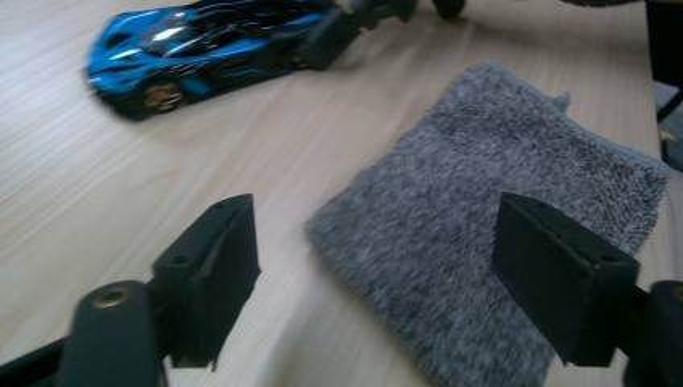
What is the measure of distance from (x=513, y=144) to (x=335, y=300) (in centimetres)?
12.9

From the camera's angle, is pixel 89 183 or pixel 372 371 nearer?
pixel 372 371

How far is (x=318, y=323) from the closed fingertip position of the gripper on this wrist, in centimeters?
5.8

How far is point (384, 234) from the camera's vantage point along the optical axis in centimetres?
15.6

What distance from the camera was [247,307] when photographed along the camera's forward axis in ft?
0.47

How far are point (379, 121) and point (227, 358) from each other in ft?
0.49

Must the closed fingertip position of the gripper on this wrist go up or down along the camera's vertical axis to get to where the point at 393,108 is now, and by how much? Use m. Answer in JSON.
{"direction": "up", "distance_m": 0.060}

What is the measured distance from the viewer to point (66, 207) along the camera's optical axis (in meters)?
0.16

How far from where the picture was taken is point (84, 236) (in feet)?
0.50

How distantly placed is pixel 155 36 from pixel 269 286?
0.16m

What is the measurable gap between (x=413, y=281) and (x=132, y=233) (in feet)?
0.41

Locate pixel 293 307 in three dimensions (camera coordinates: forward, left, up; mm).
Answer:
(145, 19, -47)

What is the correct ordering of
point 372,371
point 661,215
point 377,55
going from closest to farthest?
point 372,371, point 661,215, point 377,55

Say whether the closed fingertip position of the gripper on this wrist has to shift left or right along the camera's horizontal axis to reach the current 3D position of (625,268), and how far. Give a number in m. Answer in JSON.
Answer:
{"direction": "right", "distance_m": 0.039}

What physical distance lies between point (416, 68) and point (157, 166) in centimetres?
18.1

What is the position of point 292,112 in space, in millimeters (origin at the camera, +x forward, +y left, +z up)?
(211, 29, 49)

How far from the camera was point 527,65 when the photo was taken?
0.27 metres

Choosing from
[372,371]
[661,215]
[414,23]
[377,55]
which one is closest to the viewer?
[372,371]

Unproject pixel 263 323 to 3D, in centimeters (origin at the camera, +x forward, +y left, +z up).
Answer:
(14.0, 3.1, -5.2)

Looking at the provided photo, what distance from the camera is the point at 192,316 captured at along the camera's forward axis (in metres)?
0.07

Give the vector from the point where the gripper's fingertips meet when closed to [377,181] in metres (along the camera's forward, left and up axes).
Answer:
(0.060, -0.008, 0.012)

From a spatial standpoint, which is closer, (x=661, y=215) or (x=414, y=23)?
(x=661, y=215)

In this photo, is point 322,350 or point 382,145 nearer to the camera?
point 322,350

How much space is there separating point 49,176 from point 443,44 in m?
0.27

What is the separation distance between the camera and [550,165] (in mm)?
186

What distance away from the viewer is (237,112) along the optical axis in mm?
206

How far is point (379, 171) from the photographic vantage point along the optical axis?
17.6 centimetres
